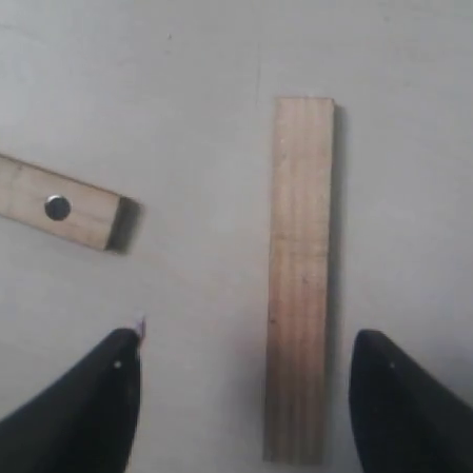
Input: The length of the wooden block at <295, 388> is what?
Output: 4.3 inches
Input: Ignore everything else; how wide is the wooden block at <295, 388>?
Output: 0.7 inches
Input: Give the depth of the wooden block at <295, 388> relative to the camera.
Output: 6.1 inches
